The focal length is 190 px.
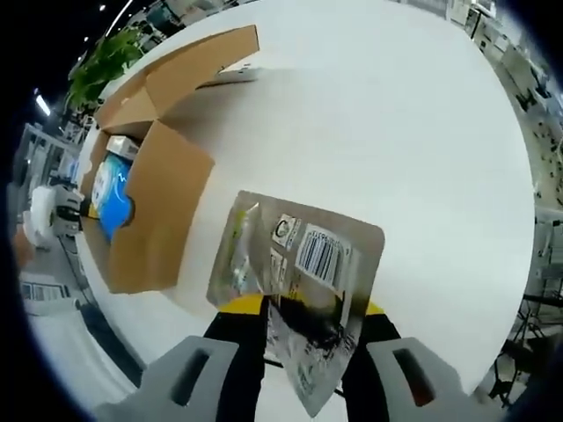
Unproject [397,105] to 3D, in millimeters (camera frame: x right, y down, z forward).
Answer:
(116, -124, 161)

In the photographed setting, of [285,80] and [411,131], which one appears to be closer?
[411,131]

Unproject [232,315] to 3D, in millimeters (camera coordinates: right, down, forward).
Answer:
(-32, 52, 81)

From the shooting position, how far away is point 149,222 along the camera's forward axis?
0.388 ft

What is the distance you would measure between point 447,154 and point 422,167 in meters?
0.043

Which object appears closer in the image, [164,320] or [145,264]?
[145,264]

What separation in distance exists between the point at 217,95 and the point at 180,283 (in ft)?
0.859

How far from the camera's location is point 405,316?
0.127 metres

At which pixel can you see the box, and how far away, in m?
(154, 211), 0.121 m

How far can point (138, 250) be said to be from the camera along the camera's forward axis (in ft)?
0.364

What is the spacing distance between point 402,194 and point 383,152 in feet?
0.144

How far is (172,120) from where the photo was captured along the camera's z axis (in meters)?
0.234

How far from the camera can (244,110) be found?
0.199 m

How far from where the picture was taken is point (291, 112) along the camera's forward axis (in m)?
0.184

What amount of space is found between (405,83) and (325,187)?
0.184m

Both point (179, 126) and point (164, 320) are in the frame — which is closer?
point (164, 320)

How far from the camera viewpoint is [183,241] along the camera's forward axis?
0.169 m

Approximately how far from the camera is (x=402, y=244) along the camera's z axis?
0.458 ft

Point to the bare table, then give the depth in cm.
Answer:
[396, 132], 15.6 cm

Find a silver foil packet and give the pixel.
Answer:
[303,264]
